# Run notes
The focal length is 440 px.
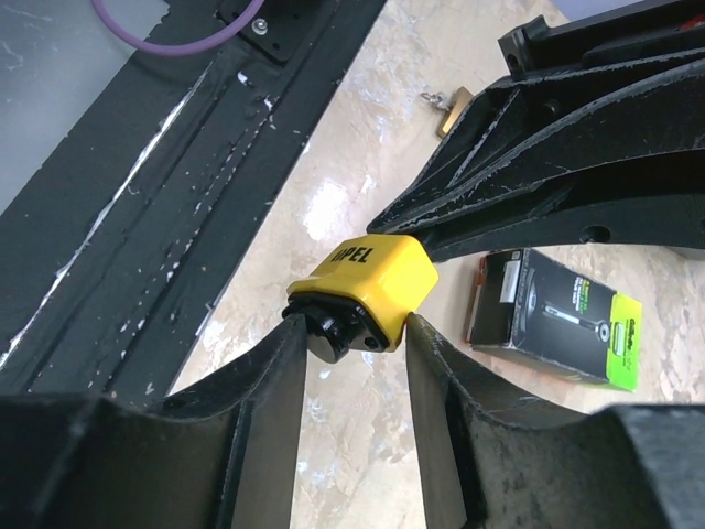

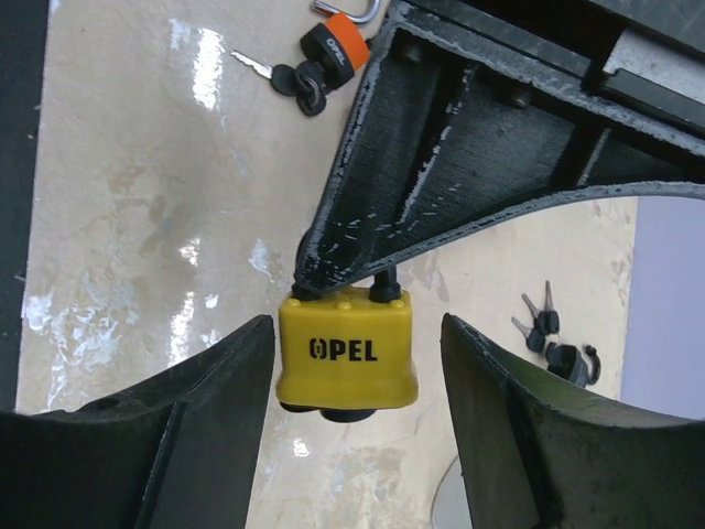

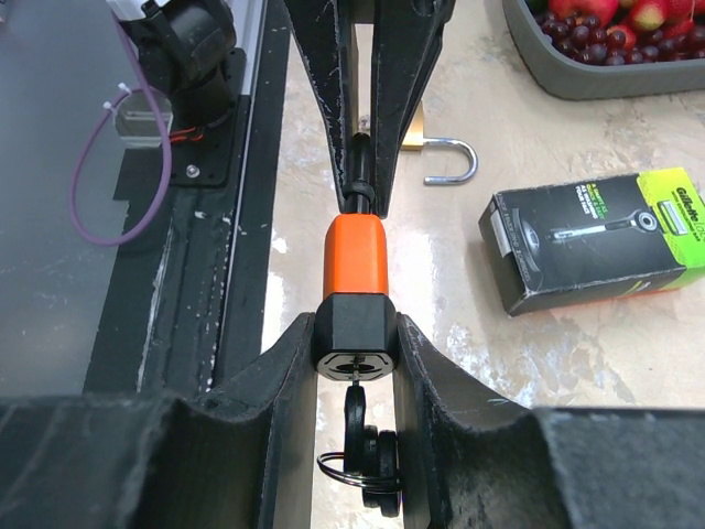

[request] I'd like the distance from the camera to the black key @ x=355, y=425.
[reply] 11.3 centimetres.
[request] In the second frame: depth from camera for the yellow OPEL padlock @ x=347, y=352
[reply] 14.0 centimetres.
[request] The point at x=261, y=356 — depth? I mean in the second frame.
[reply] 12.5 centimetres.
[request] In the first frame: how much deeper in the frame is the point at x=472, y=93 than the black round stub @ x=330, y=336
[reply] 35.5 centimetres.
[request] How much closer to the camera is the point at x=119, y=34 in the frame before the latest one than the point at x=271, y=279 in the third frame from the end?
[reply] 9.7 centimetres.
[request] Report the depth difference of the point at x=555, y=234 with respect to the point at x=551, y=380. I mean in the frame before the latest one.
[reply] 43.2 centimetres.
